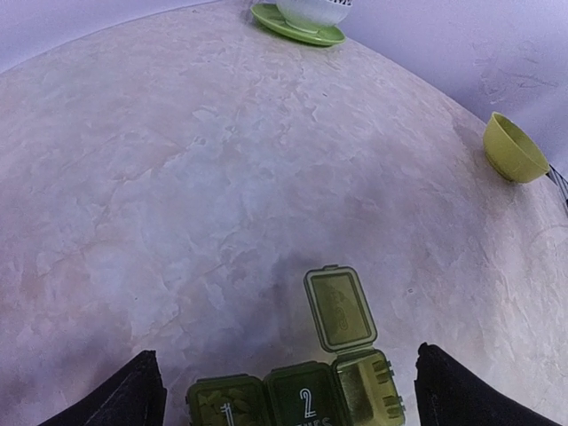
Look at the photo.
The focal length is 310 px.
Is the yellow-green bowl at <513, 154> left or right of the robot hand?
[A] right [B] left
A
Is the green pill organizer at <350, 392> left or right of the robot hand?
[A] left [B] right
B
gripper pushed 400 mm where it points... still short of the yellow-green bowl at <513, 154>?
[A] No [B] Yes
A
